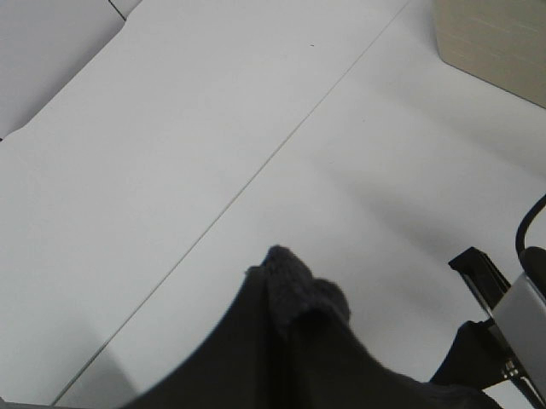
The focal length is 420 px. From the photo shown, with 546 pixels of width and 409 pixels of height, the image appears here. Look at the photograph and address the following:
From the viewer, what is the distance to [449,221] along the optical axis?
542mm

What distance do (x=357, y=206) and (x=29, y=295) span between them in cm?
58.7

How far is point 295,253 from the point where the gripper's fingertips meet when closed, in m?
0.484

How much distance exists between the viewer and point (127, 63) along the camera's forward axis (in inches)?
37.04

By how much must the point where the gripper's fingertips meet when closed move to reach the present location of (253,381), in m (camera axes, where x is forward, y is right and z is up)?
(-0.055, -0.003, 0.001)

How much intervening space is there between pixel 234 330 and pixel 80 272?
0.727 metres

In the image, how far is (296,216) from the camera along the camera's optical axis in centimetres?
62.5

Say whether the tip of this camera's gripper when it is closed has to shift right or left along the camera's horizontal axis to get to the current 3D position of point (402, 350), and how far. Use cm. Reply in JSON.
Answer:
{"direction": "right", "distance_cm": 15.3}

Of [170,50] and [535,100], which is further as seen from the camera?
[170,50]

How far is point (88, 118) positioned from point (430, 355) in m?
0.783

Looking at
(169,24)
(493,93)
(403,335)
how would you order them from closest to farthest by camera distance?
(403,335)
(493,93)
(169,24)

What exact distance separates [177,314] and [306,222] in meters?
0.234

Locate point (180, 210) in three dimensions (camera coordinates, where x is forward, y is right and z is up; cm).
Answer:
(70.8, -15.3, -4.2)

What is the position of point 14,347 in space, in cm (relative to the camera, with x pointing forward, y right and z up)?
(70.4, -42.7, -26.8)

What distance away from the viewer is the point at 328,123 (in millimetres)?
678

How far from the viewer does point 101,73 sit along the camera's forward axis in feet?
3.143

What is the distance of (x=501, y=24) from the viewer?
19.71 inches

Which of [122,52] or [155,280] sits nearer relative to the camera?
[155,280]

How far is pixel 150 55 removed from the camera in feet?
3.029

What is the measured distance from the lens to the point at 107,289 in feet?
2.263

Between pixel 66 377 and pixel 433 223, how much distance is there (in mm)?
581

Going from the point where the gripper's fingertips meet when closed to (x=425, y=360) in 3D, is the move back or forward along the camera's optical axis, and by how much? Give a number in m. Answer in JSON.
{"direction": "forward", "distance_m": 0.363}

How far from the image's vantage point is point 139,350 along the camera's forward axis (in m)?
0.621

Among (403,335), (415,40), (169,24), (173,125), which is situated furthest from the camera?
(169,24)

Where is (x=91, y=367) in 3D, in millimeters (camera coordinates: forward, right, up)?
(637, -269, -273)

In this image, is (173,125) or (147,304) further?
(173,125)

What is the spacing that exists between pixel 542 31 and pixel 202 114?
1.757 ft
